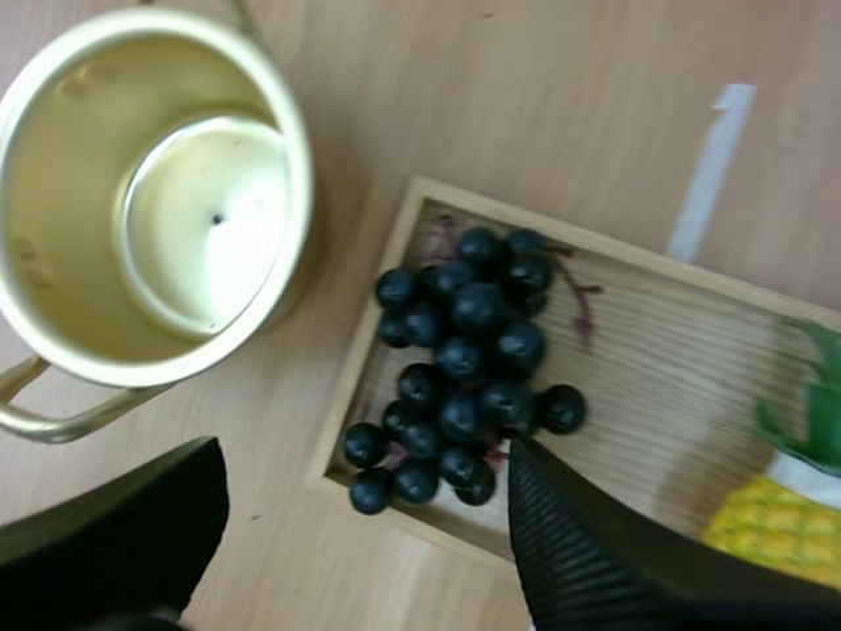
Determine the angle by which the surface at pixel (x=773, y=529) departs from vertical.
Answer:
37 degrees
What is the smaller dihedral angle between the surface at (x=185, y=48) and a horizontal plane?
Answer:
89 degrees
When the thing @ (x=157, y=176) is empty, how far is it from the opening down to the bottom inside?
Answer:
3 in
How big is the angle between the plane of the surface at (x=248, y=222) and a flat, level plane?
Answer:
3 degrees
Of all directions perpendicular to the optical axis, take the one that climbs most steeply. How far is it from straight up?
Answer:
78 degrees
